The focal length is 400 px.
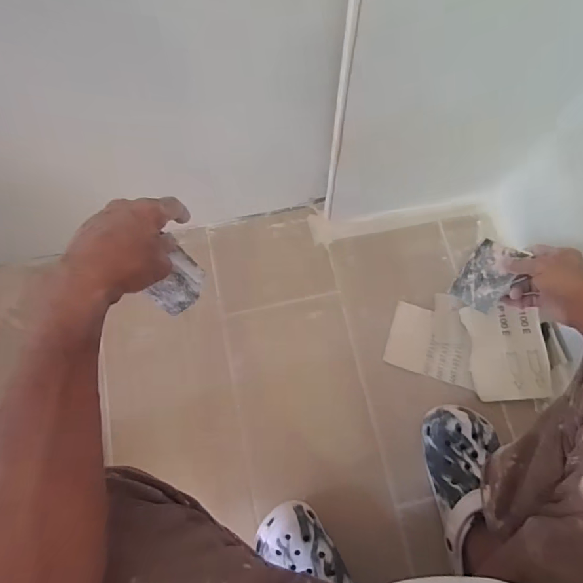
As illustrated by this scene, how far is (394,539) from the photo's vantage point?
22.31 inches

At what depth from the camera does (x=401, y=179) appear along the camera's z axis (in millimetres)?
740

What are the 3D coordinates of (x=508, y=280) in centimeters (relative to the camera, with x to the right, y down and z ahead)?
(29.8, -1.5, 54.3)

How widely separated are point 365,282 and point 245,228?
0.786 feet

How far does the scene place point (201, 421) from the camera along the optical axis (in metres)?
0.600

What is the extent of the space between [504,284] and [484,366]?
0.486 ft

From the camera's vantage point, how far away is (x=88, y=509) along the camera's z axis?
235 mm

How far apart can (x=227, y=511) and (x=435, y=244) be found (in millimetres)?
557

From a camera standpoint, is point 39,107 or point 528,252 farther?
point 39,107

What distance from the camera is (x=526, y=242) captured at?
2.133ft

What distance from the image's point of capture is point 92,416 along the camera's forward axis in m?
0.260

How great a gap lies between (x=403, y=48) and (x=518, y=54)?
17.5cm

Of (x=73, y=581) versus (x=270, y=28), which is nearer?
(x=73, y=581)

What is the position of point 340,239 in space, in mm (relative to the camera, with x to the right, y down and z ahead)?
(89, -95, 719)

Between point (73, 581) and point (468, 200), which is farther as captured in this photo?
point (468, 200)

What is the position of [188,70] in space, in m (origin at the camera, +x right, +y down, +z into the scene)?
(-0.160, -0.342, 0.613)

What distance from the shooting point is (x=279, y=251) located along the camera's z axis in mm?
711

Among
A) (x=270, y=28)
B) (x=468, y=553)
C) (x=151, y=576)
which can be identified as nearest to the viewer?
(x=151, y=576)

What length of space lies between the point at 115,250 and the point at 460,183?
0.610 meters

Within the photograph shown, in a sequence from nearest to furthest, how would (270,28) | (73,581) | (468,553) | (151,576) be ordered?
(73,581) < (151,576) < (468,553) < (270,28)

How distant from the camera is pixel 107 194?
876 millimetres

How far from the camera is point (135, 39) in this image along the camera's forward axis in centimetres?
57.0

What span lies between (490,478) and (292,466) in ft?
0.957
